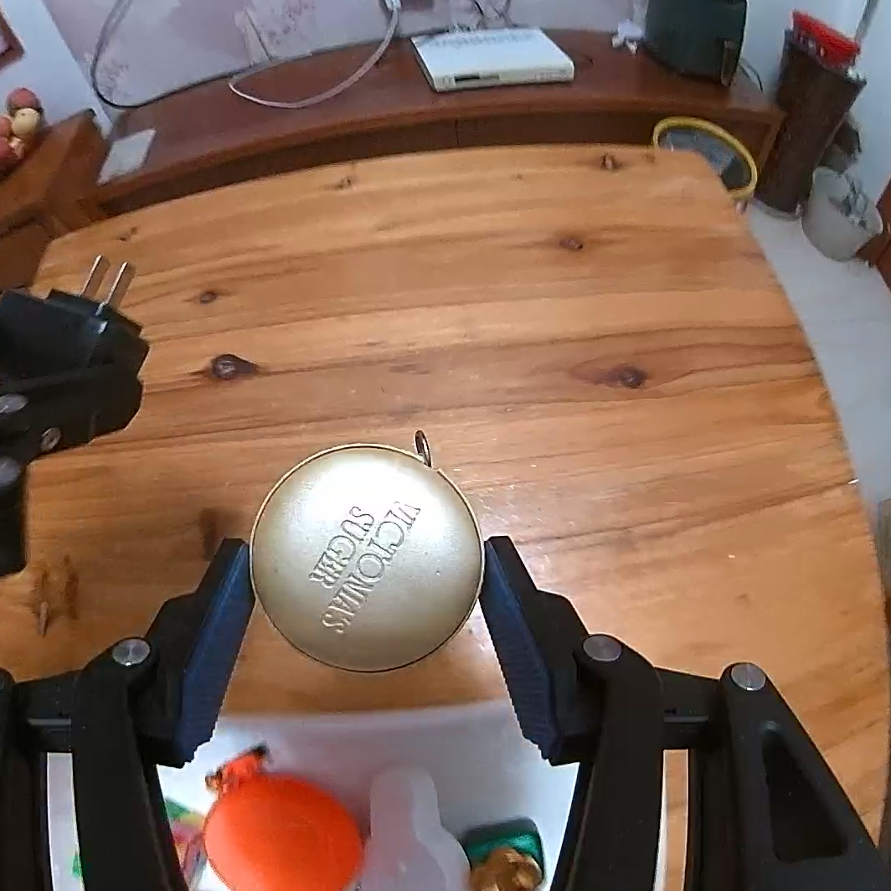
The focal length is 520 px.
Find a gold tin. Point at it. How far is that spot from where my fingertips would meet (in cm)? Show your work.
Where the fingertips would meet: pixel (372, 558), depth ≈ 12.9 cm
Gold tin: pixel (367, 563), depth ≈ 10.4 cm
Forward = object depth − fingertip depth = 10.4 − 12.9 = -2.5 cm
Right of the fingertips ≈ -0.1 cm
Down from the fingertips ≈ -0.6 cm
Straight-line distance = √(forward² + right² + down²) = √((-2.5)² + (-0.1)² + (-0.6)²) = 2.6 cm
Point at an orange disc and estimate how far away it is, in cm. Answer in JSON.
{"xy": [283, 842], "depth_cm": 16.8}
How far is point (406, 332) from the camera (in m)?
0.323
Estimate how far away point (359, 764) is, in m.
0.217
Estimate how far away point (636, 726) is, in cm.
5.7
